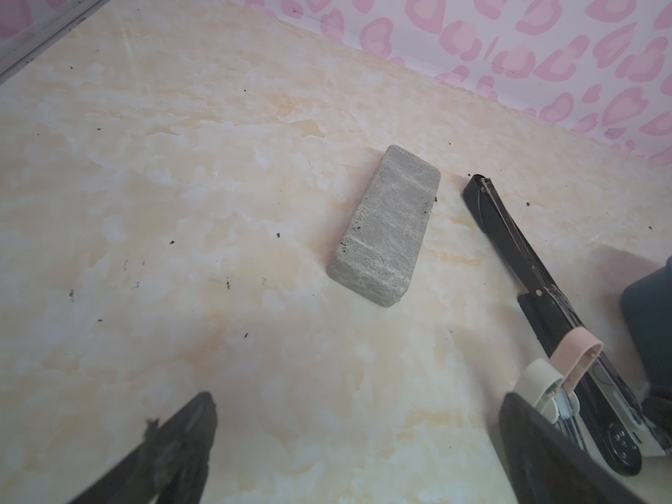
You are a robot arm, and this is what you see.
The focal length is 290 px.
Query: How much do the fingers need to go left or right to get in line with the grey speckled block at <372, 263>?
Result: For the grey speckled block at <372, 263>: 1.7 centimetres right.
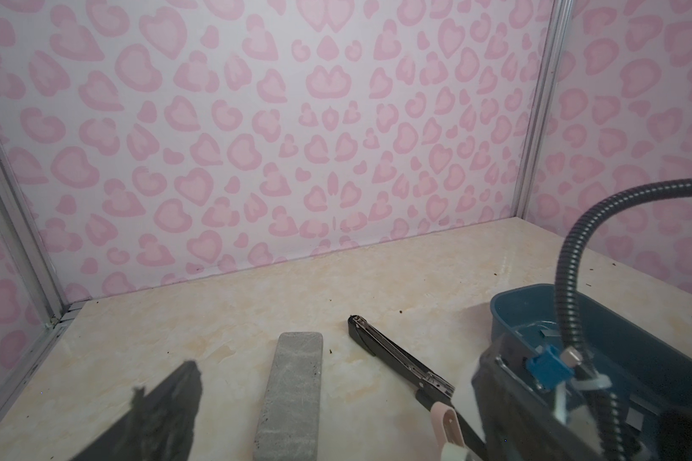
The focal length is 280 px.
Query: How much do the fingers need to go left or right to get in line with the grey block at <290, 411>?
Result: For the grey block at <290, 411>: 4.7 centimetres left.
